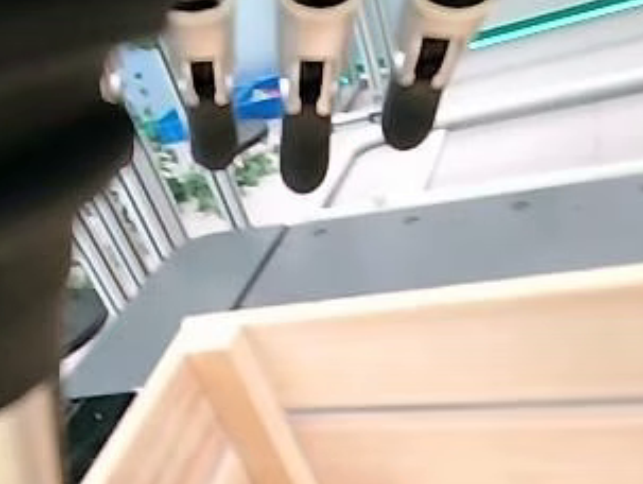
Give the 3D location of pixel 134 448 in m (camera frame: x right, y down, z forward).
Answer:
(-0.077, 0.086, 0.265)

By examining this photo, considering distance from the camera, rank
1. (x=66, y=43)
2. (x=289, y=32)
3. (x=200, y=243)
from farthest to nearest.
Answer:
(x=200, y=243), (x=289, y=32), (x=66, y=43)

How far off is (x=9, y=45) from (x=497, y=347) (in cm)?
25.9

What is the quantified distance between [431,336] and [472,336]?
1.6 centimetres

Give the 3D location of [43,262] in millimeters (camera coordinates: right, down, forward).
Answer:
(-27, 2, 62)

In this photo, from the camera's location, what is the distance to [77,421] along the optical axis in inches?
19.82

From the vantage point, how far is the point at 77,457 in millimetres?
456

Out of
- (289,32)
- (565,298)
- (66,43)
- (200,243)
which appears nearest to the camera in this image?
(66,43)

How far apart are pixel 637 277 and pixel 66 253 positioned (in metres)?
0.236

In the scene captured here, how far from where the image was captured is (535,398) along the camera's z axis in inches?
11.53

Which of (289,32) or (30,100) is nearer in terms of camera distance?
(30,100)

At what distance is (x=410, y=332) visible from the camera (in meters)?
0.291

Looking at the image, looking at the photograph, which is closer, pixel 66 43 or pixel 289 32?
pixel 66 43

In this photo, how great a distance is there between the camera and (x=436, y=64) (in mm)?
160

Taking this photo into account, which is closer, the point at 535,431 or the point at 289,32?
the point at 289,32

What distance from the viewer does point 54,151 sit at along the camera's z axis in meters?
0.059

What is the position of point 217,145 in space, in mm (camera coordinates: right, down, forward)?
(-29, -27, 188)

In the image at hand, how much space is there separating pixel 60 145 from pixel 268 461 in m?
0.297

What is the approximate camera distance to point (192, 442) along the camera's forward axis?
0.989 feet

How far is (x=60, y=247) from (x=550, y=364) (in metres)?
0.252

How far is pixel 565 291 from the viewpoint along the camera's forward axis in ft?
0.872

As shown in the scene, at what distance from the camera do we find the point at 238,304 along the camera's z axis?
632 mm
